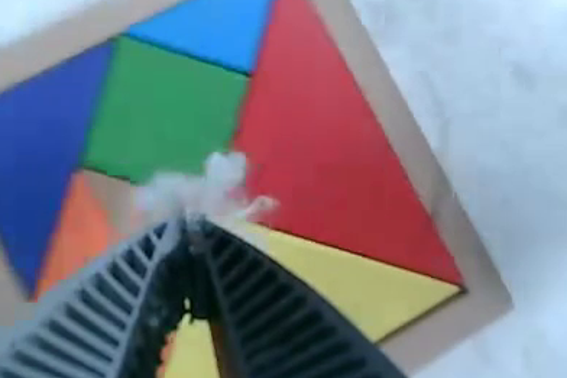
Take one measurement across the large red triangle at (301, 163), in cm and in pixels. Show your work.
True size ≈ 3.7 cm
Edges: (251, 191), (377, 122)
Apparent size = √((377 − 251)² + (191 − 122)²) = 144 px
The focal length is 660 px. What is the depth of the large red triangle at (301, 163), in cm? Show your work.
Distance from the camera = focal length × true size ÷ apparent size = 660 × 3.7 ÷ 144 = 17.0 cm
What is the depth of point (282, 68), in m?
0.166
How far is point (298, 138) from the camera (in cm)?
16.6
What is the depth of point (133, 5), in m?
0.162
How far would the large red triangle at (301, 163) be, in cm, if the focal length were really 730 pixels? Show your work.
Distance from the camera = focal length × true size ÷ apparent size = 730 × 3.7 ÷ 144 = 18.8 cm
